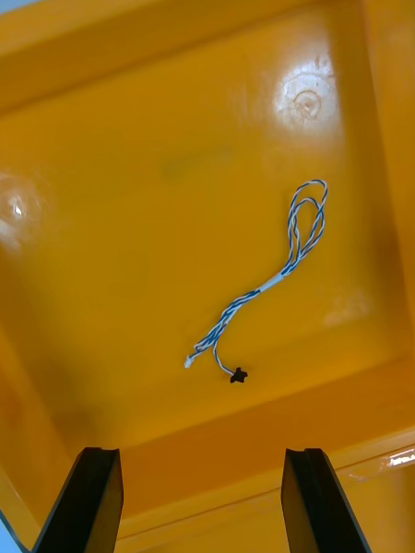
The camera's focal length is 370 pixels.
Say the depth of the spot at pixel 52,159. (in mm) 237
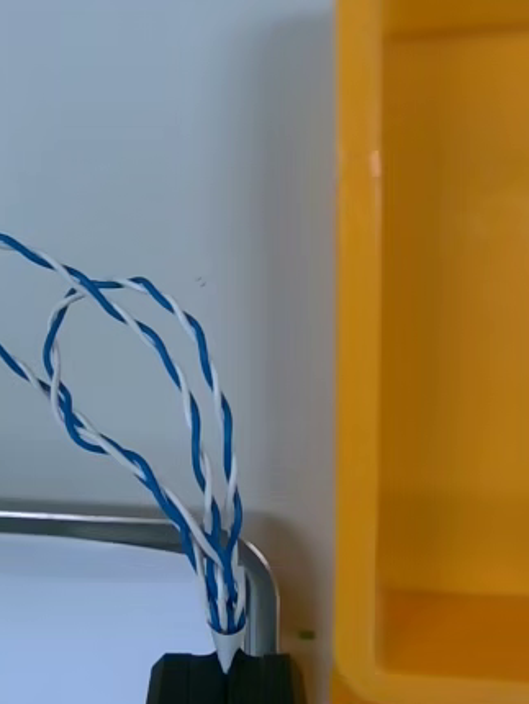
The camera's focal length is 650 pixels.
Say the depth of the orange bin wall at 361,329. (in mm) 249
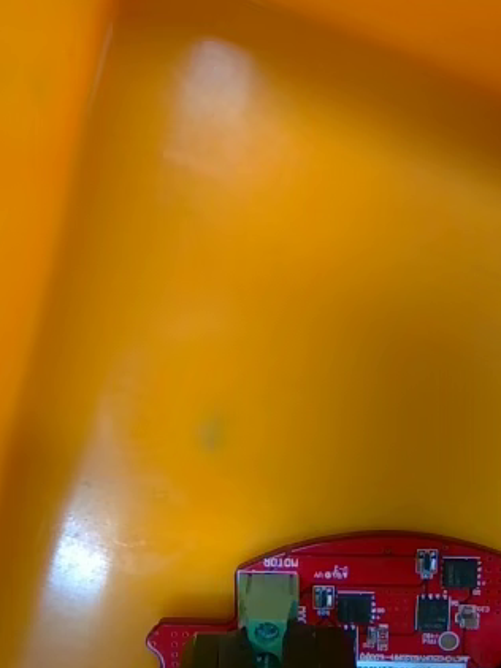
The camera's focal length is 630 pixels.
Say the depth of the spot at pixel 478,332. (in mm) 94
